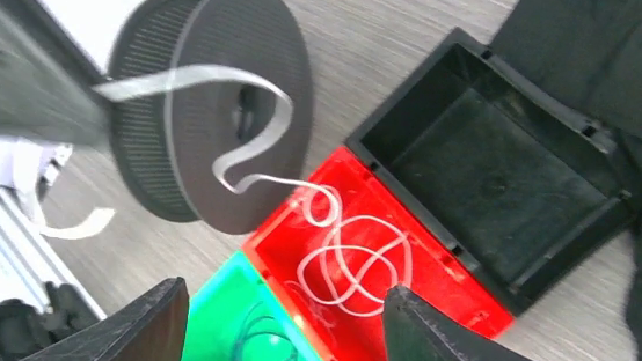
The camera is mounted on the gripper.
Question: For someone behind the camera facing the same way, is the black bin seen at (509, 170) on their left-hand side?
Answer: no

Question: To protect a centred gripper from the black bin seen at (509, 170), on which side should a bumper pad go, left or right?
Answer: right

